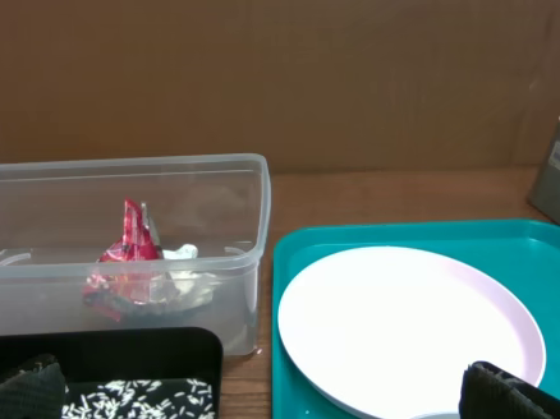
If I wanted my jaws lined up with the white plate at pixel (395, 313), how far would I slide sideways, in m? Format: JSON Positive means left.
=> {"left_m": -0.107}
how far in front of the tool tip is the white plate at pixel (395, 313), along the approach
Answer in m. Format: JSON
=> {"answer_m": 0.205}
